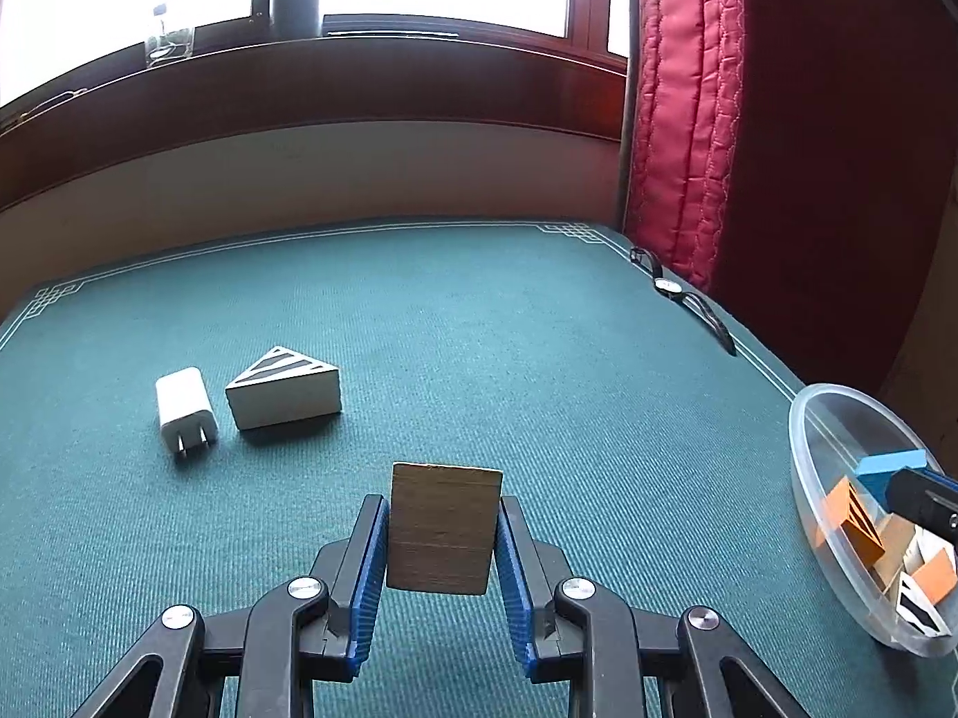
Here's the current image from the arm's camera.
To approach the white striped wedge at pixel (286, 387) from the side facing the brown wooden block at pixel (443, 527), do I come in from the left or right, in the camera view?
right

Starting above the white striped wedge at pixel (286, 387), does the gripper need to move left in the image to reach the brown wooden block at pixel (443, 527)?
no

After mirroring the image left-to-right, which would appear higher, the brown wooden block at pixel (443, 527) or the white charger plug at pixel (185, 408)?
the white charger plug

